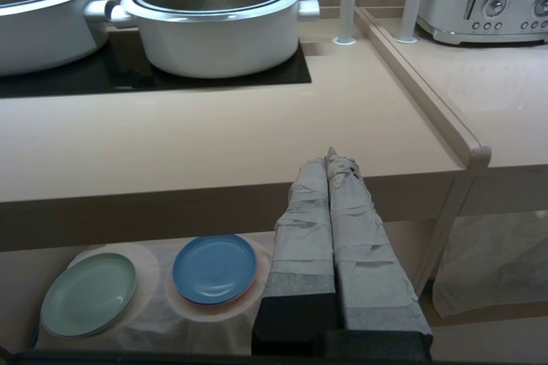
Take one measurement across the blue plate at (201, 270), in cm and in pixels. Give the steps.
True span: about 18.9 cm
Opposite edges: (172, 272), (256, 268)
Span in the image = sqrt((256 - 172)^2 + (272 - 268)^2) = 84 px
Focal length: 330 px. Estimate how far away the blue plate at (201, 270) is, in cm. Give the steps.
Distance = focal length * true span / span in the image = 330 * 18.9 / 84 = 74.2 cm
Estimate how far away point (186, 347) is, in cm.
67.1
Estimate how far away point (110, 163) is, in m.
0.415
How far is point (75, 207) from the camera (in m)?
0.376
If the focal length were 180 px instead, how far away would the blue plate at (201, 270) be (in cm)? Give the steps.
Distance = focal length * true span / span in the image = 180 * 18.9 / 84 = 40.5 cm
